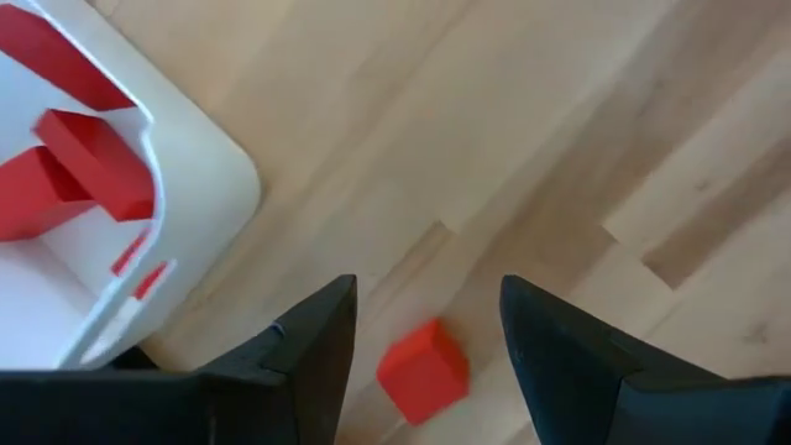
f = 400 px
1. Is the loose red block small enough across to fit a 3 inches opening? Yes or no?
yes
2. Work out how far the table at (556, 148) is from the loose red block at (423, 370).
About 4.5 inches, straight-line.
